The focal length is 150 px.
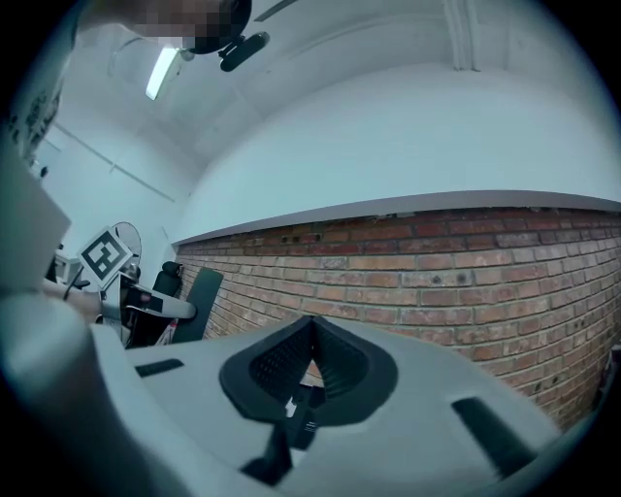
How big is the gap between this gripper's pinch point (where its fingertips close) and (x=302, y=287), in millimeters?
506

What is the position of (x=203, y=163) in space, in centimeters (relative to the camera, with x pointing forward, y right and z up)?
(242.7, -227.7, 171.2)

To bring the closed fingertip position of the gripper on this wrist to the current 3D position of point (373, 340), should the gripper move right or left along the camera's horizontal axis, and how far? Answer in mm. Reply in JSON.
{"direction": "right", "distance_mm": 41}

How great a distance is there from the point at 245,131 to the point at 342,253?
2.41 m

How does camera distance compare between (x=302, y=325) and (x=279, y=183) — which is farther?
(x=279, y=183)

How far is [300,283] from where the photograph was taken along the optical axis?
0.61 m

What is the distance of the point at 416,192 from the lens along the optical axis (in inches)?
14.19

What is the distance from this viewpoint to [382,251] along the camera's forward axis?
19.25 inches

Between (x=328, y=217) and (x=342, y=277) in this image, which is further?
(x=328, y=217)

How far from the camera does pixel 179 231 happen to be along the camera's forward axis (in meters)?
1.69

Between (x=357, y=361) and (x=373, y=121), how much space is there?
2.853 feet

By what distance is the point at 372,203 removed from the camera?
0.44 m

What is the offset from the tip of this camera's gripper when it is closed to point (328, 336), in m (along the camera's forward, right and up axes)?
(-0.021, 0.018, -0.006)

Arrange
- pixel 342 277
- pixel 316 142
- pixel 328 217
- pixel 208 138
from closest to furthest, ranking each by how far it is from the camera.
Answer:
pixel 342 277 < pixel 328 217 < pixel 316 142 < pixel 208 138

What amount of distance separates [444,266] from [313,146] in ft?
2.62

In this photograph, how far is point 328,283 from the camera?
54.8cm

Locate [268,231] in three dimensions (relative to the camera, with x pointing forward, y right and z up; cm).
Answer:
(83.7, -25.5, 8.0)

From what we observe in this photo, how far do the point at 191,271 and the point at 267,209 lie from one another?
1299mm

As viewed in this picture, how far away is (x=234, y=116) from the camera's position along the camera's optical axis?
154.7 cm

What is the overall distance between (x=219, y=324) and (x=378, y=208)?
3.497 ft

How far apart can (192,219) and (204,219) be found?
1.646ft

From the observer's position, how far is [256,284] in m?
0.73

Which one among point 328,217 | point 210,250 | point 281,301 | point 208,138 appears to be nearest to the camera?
point 328,217

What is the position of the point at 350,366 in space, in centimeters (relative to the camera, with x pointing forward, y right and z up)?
(6.6, 2.1, -6.7)

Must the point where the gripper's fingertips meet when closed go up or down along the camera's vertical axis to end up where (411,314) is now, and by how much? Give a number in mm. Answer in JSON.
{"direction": "down", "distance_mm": 160}

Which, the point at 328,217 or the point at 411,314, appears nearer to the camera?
the point at 411,314

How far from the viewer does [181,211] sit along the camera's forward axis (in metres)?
2.13
